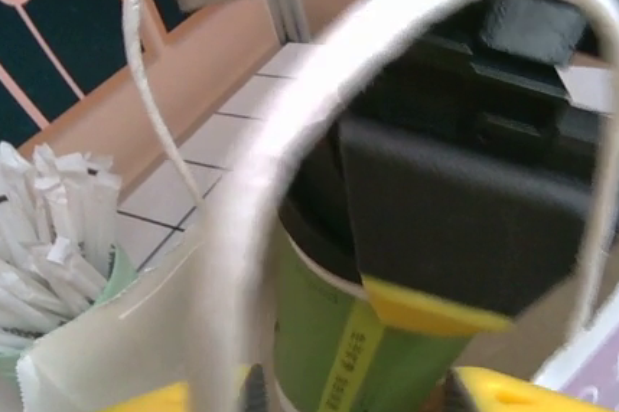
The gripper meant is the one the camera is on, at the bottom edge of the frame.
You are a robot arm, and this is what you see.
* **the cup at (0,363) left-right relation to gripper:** Left.
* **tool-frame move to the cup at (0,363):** Left by 0.205 m; down by 0.168 m; forward by 0.180 m.
